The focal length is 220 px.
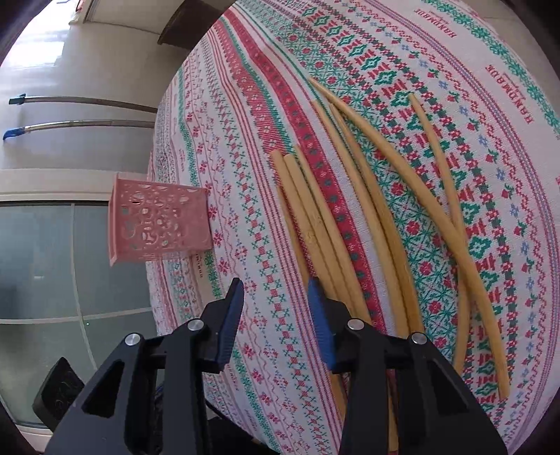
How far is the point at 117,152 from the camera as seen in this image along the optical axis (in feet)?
1.59

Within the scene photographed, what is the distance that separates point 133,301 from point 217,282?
34.4 cm

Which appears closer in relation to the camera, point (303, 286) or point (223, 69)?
point (303, 286)

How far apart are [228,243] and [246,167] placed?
0.231 ft

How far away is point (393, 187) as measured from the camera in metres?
0.10

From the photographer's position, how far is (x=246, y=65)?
16.6 cm

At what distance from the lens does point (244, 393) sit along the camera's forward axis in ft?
0.63

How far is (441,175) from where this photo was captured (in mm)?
80

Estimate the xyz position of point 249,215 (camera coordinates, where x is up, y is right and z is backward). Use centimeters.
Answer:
(1.3, -2.2, -17.5)

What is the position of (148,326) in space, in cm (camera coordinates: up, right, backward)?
(-22.1, -29.9, -40.5)

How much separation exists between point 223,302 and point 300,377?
0.336 feet

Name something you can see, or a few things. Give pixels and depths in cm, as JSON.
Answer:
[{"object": "loose bamboo chopsticks", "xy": [374, 218], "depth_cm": 10.5}]

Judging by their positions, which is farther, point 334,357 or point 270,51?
point 270,51

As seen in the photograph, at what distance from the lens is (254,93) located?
168 mm

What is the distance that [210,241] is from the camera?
0.700 ft

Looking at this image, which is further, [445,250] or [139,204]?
[139,204]

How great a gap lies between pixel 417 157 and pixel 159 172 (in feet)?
1.28

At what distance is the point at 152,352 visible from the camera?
0.06 meters
